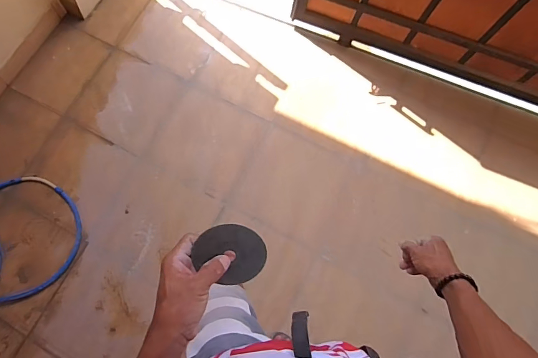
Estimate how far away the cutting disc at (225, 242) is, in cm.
45.1
